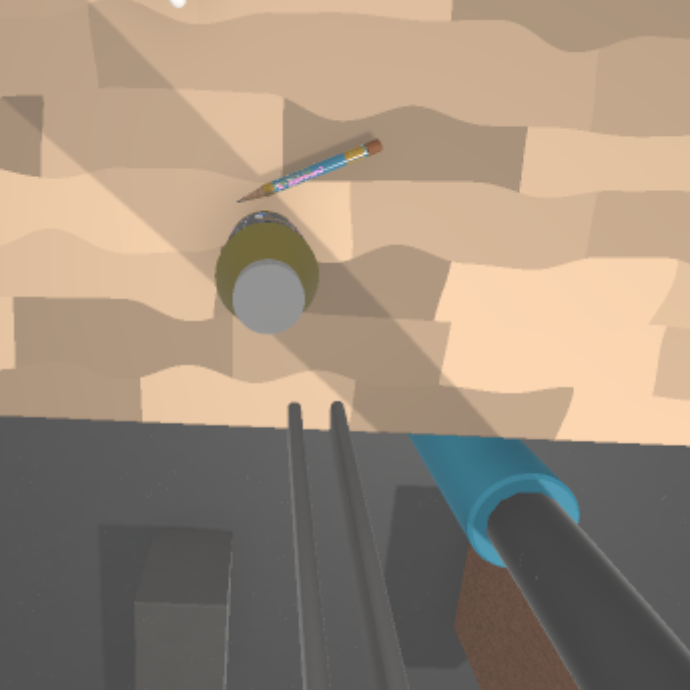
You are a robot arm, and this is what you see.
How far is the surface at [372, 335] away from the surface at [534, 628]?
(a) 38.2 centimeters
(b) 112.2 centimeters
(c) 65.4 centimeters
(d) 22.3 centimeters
(b)
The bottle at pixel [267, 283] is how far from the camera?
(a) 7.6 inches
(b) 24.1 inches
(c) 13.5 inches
(a)
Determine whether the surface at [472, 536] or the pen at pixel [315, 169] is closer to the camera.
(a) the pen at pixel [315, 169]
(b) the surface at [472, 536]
(a)
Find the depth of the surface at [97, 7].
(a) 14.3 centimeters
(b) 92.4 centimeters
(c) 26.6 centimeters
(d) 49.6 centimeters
(c)
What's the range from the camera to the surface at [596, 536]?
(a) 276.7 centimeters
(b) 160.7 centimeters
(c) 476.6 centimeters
(b)
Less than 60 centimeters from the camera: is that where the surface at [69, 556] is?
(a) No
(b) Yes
(a)
